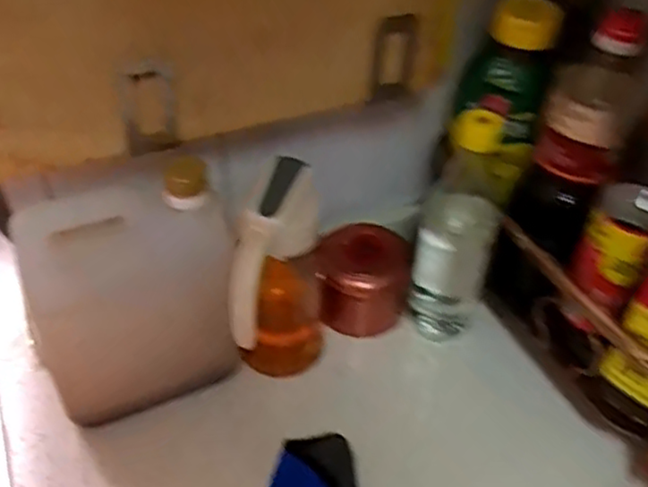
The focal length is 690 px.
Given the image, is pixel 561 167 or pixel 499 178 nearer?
pixel 561 167

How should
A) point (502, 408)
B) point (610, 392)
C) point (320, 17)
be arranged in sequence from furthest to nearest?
point (502, 408) → point (610, 392) → point (320, 17)

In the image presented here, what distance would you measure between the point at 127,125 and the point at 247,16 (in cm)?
11.7

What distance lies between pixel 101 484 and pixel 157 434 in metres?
0.06

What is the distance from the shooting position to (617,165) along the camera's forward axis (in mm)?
544

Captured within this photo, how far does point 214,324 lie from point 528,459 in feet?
1.00

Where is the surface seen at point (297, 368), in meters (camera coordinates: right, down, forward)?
(-0.026, 0.121, 0.673)

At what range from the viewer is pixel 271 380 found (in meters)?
0.66

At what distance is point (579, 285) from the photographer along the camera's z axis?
59.8cm

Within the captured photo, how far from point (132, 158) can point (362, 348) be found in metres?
0.30

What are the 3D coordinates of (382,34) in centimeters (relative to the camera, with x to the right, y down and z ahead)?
(4.7, -16.9, 56.1)

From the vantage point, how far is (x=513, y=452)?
0.62 metres

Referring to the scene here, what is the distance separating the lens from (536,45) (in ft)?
1.92

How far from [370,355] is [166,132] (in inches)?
12.06

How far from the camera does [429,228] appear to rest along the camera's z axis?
670 millimetres

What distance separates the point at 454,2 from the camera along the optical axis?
60.4cm

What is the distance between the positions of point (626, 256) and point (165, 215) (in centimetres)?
36.7

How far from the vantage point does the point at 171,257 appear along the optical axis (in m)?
0.58

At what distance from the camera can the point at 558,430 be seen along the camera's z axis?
63.3 cm

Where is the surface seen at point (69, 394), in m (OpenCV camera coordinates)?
(-0.220, 0.130, 0.600)

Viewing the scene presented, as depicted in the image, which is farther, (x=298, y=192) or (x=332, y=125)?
(x=332, y=125)

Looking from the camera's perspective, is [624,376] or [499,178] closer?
[624,376]

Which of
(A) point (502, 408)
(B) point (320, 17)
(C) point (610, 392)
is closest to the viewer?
(B) point (320, 17)
